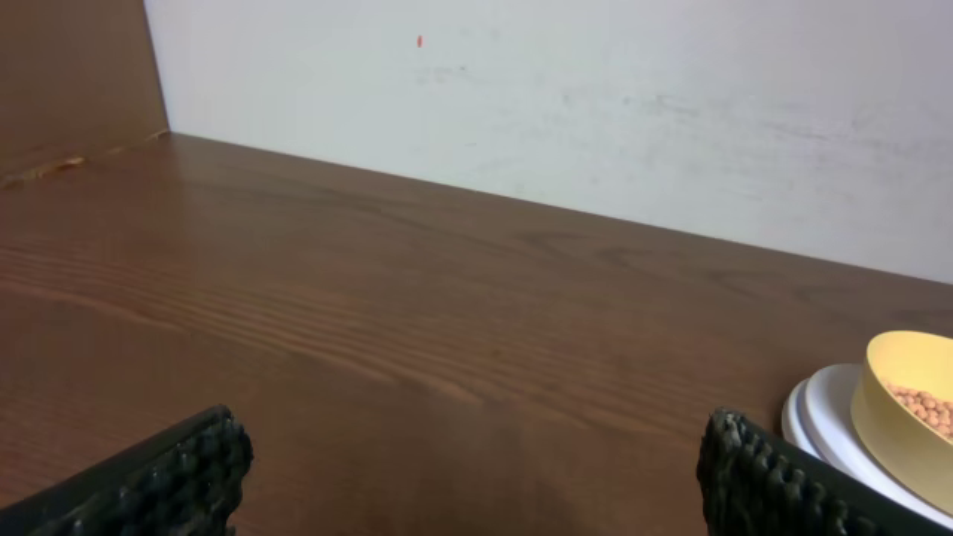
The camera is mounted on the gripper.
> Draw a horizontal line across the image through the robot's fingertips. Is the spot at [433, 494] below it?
yes
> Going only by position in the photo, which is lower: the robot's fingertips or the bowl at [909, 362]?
the robot's fingertips
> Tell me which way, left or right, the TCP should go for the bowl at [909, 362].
right
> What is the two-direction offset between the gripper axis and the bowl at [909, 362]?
right 0.276 meters and down 0.118 meters
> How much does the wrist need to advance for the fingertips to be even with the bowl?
approximately 0.179 meters
